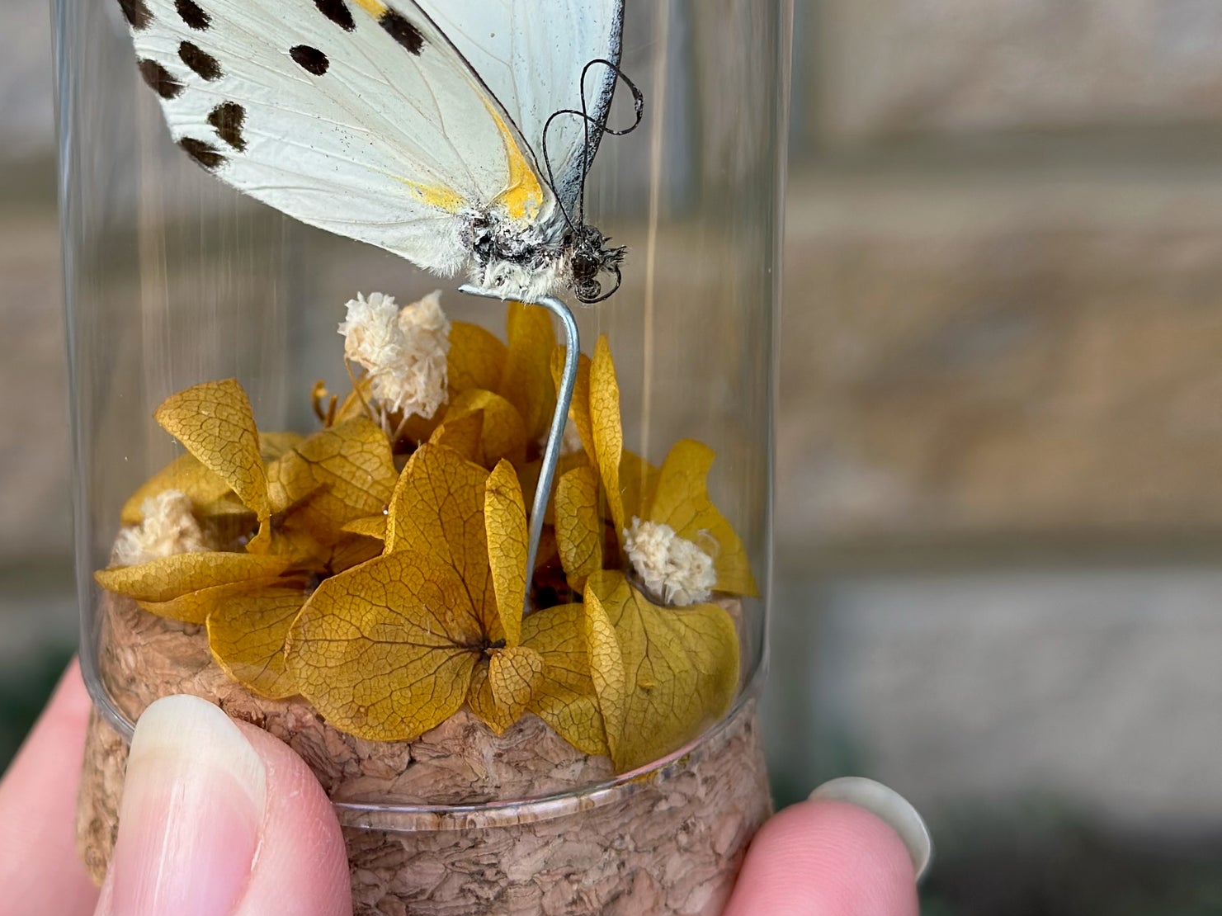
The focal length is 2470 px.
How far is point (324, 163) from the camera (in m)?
0.164
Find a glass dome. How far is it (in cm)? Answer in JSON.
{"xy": [420, 106], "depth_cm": 16.2}
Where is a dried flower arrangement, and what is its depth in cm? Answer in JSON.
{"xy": [450, 543], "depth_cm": 15.9}
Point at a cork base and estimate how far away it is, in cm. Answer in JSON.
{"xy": [471, 830], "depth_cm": 15.6}
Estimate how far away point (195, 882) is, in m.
0.149
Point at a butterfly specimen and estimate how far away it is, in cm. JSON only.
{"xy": [400, 21], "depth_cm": 16.0}
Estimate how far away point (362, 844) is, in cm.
15.7
